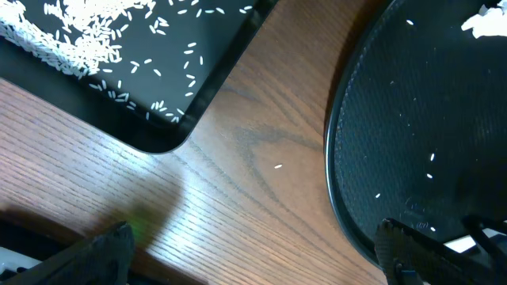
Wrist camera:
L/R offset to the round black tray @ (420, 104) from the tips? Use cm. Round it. 16 centimeters to the right
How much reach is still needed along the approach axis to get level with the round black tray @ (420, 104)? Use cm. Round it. 16 centimeters
